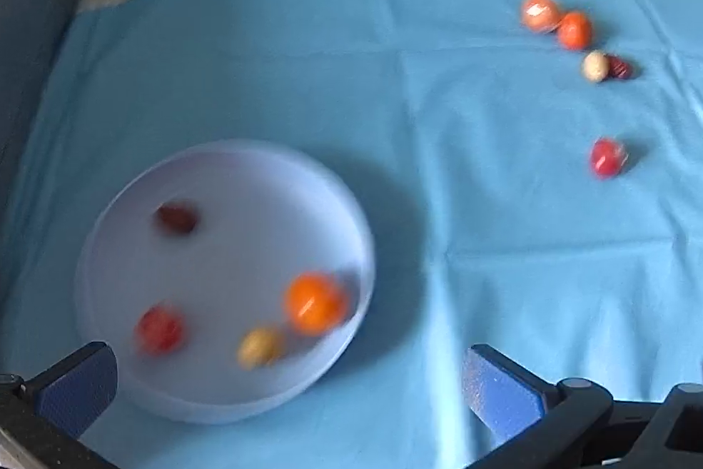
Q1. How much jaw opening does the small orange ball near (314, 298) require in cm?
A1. 4.0

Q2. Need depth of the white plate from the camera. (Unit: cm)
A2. 38.4

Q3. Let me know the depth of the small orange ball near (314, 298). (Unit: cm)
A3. 32.8

